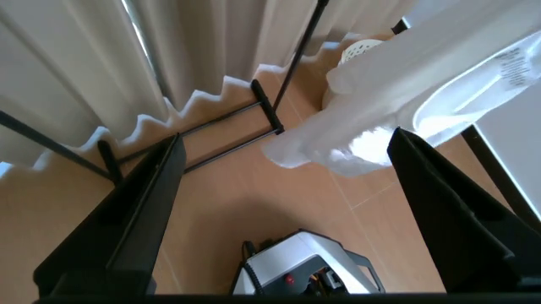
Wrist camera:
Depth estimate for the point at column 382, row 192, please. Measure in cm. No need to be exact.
Somewhere near 137 cm.
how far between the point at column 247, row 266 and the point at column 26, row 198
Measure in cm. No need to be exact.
Roughly 95 cm in a straight line.
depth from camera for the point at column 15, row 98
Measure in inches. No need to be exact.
That's 30 in.
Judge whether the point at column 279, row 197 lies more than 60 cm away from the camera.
Yep.
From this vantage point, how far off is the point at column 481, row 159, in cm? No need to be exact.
Roughly 150 cm from the viewpoint.
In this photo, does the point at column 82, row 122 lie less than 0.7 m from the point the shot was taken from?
Nope.
